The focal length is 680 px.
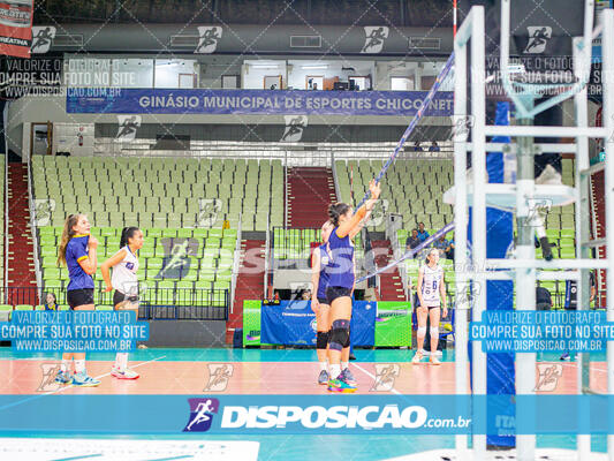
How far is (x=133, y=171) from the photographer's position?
2008 centimetres

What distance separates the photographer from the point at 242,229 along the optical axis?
710 inches

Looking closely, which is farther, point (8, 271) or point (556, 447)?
point (8, 271)

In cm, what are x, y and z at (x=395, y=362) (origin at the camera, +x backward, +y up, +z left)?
(-986, -190, -128)

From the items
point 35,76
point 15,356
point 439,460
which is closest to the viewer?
point 439,460

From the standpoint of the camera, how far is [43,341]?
7.31 m

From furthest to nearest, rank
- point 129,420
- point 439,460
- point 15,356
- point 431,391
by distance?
point 15,356 > point 431,391 > point 129,420 > point 439,460

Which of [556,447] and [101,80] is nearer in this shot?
[556,447]

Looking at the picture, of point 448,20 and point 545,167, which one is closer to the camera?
point 545,167

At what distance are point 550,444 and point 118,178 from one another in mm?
17303

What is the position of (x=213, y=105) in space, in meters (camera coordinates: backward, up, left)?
(-20.59, 3.76, 2.80)

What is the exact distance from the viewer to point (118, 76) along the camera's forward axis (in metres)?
23.3

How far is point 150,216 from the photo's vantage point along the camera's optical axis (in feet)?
58.0

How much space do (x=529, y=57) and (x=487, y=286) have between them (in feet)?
3.72

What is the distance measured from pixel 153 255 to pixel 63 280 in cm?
200

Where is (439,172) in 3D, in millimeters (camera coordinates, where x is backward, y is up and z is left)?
(-20459, 1739, -3959)

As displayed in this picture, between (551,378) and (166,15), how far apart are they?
19352mm

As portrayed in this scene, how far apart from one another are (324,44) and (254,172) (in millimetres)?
5405

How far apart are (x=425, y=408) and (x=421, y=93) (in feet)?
55.4

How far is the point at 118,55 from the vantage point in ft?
78.2

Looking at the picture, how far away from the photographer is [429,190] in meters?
19.7

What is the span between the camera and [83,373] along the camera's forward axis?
22.2 feet

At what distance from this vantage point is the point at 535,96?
3056mm
